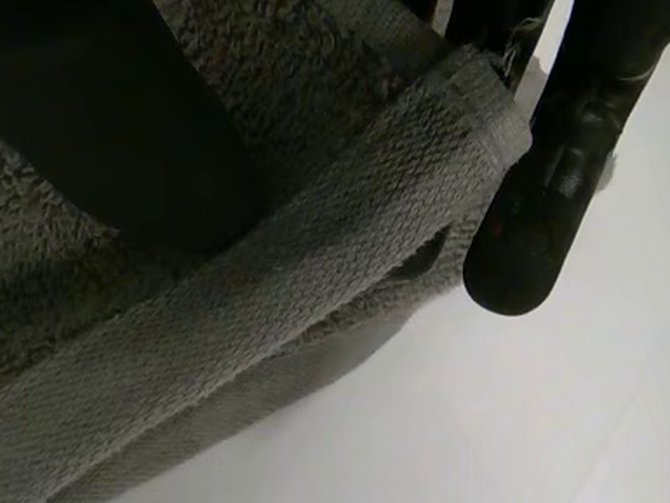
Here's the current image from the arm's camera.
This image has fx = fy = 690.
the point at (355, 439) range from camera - 19.4 centimeters
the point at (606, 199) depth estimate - 35.5 centimeters
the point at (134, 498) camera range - 14.5 centimeters
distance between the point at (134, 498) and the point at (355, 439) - 7.0 centimeters
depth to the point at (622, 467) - 29.2 centimeters
